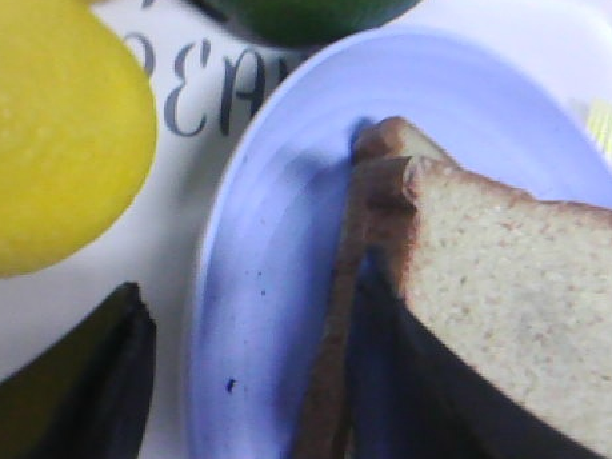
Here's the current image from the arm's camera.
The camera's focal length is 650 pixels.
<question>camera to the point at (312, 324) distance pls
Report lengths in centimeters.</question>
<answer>20.0 cm</answer>
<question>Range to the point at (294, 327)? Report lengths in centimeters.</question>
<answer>19.7 cm</answer>
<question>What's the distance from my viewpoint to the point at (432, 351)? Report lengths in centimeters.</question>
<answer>10.0 cm</answer>
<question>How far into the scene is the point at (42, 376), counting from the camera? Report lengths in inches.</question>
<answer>3.3 in</answer>
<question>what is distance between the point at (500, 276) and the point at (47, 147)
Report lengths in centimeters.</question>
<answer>11.9 cm</answer>
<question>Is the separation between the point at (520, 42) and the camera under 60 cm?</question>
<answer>Yes</answer>
